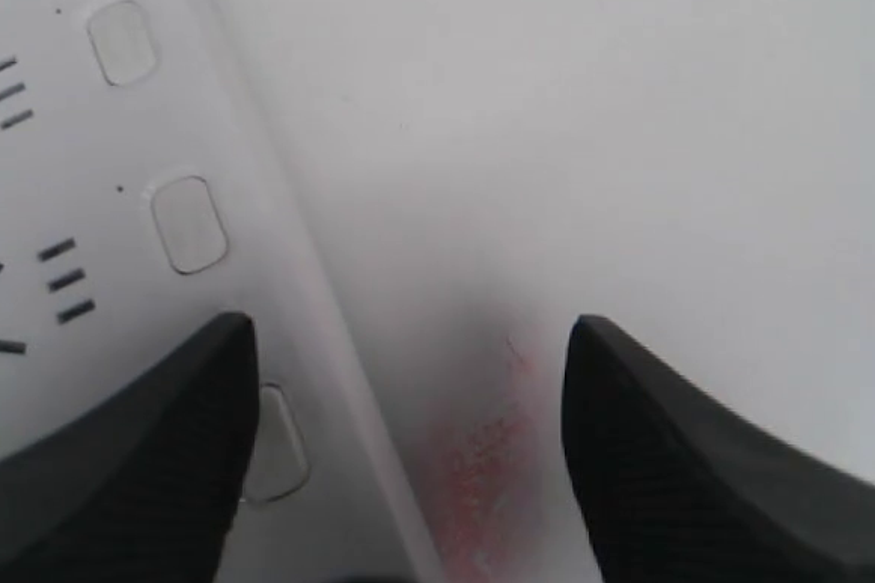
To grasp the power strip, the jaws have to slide left.
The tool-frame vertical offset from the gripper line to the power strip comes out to 24 mm up.
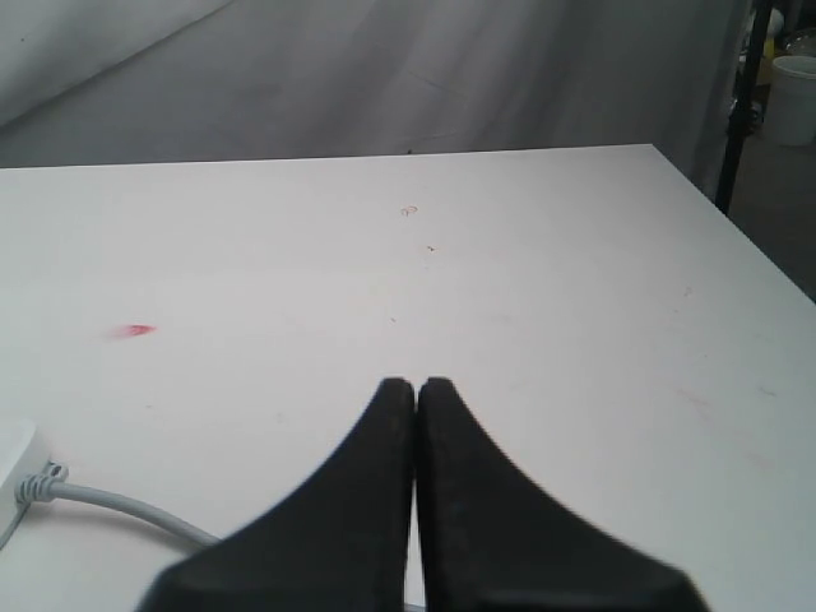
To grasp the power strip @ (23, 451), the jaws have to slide left.
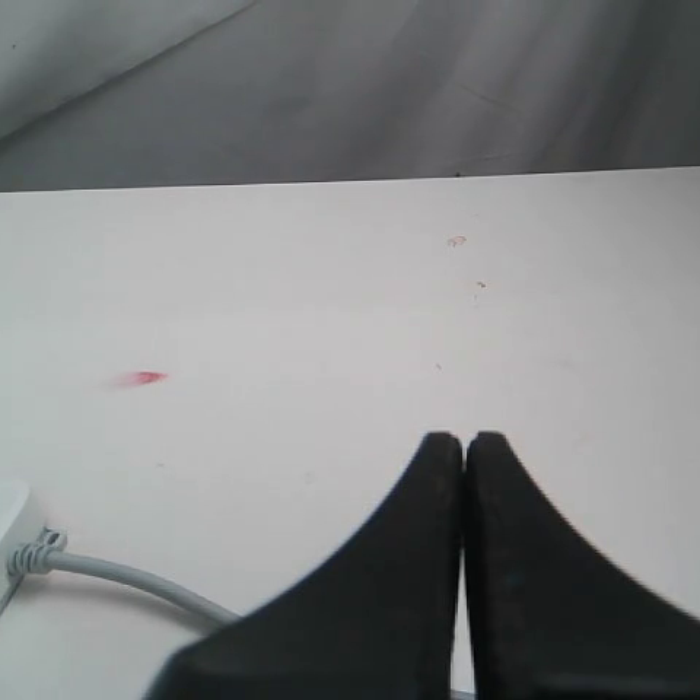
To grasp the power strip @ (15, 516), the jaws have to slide left.
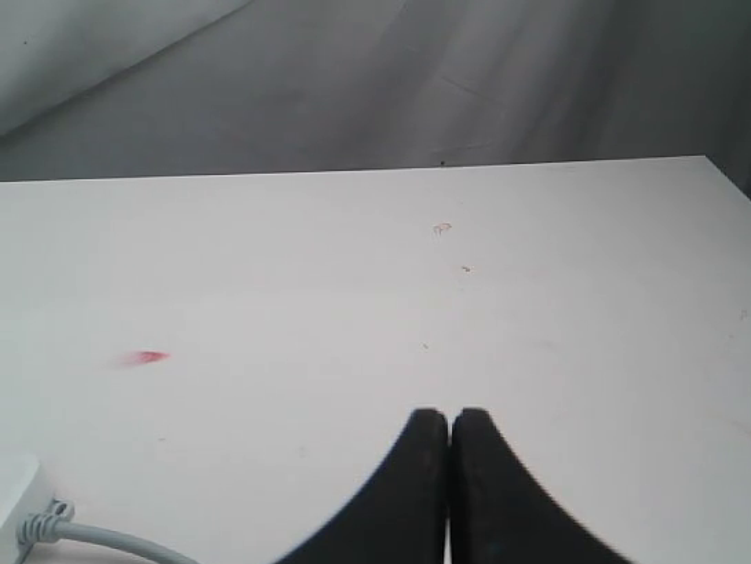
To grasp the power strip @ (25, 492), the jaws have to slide left.
